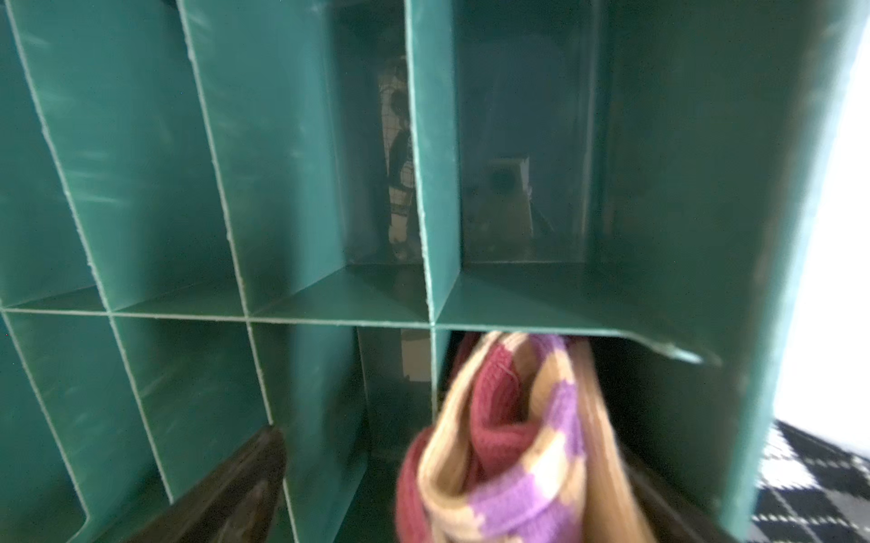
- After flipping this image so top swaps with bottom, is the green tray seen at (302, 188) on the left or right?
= left
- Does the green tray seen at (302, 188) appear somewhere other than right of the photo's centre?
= yes
